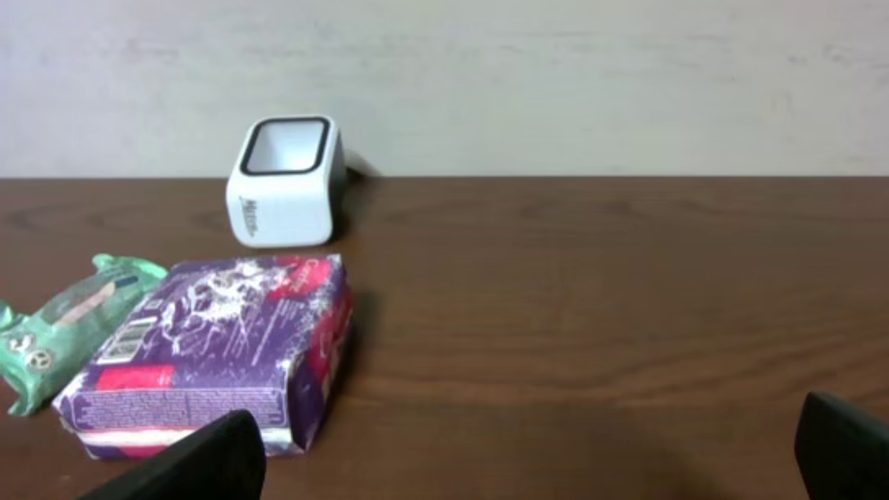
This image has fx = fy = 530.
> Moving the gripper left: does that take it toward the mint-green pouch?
Yes
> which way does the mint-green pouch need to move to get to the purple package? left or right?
Right
